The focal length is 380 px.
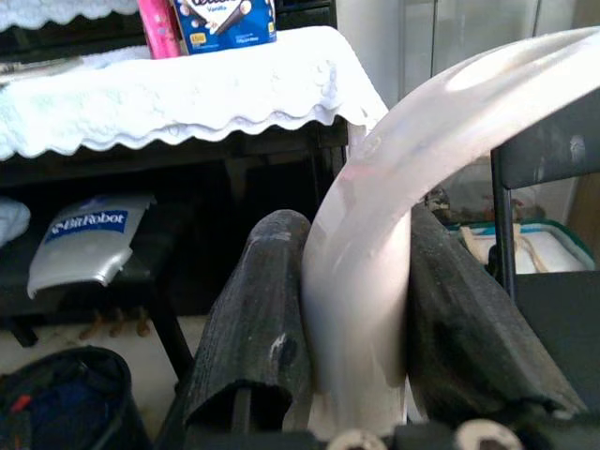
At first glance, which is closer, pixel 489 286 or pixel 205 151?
pixel 489 286

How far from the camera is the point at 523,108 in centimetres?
6.2

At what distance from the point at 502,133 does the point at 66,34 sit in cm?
100.2

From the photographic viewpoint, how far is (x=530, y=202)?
1110 millimetres

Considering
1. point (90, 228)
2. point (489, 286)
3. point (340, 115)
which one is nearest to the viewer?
point (489, 286)

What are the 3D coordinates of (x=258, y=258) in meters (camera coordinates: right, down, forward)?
(-0.007, 0.007, 0.068)

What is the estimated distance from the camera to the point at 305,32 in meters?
0.693

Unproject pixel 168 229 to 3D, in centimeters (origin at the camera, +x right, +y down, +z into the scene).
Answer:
(-27.0, 1.8, 77.5)

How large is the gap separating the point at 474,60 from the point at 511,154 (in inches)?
20.65

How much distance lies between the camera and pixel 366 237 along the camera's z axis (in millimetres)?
57

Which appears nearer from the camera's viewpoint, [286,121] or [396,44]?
[286,121]

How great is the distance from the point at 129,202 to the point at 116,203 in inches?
1.01

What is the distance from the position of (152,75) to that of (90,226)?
0.328 metres

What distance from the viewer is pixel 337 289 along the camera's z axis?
6.1cm

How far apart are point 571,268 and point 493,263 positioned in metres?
0.466

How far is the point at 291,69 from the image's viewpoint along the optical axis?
545 mm

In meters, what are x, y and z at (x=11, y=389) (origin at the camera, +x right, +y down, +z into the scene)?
(-0.555, 0.327, 0.726)

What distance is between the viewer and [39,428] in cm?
64.2

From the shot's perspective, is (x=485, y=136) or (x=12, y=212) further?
(x=12, y=212)

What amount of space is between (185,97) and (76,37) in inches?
17.81

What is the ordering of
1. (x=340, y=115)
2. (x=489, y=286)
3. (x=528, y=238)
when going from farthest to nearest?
(x=528, y=238) > (x=340, y=115) > (x=489, y=286)

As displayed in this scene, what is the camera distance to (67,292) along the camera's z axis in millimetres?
655

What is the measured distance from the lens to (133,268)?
677 mm
